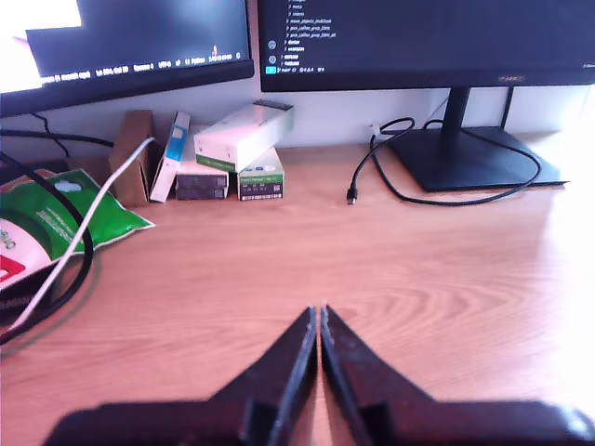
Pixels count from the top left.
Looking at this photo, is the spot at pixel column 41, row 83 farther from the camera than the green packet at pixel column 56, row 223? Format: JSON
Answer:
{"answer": false}
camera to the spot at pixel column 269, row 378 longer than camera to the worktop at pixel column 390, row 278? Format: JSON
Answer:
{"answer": false}
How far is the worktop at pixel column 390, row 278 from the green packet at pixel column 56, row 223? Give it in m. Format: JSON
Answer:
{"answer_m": 0.291}
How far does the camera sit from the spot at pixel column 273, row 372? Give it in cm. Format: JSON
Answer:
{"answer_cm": 9.0}
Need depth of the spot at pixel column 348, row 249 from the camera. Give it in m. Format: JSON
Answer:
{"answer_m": 0.383}
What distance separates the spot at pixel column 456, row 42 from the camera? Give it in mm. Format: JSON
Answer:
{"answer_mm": 436}
